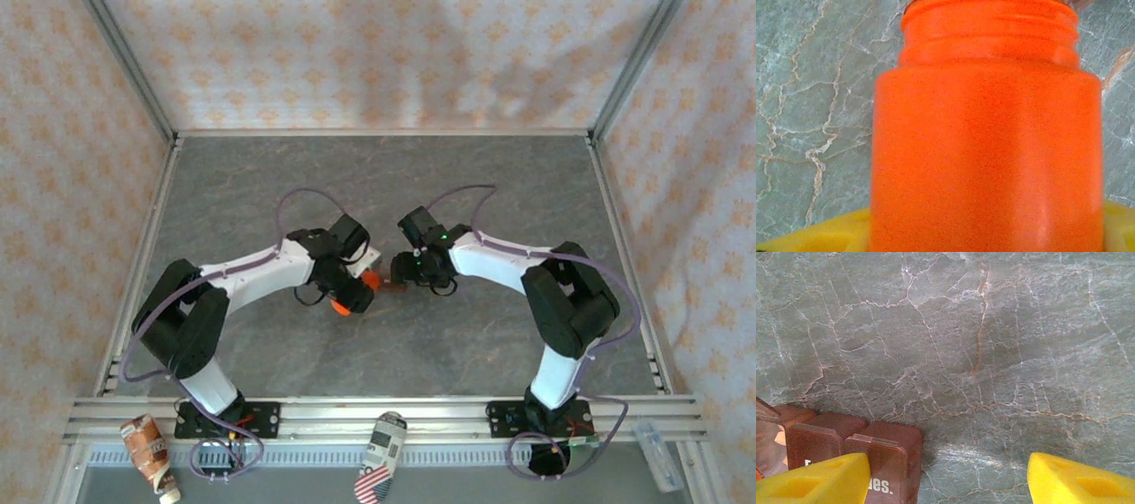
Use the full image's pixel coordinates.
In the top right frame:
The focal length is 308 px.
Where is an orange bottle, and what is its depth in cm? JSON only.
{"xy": [986, 146], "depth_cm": 5.3}
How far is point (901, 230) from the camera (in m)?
0.056
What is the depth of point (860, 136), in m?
0.118
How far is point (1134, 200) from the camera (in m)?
0.145
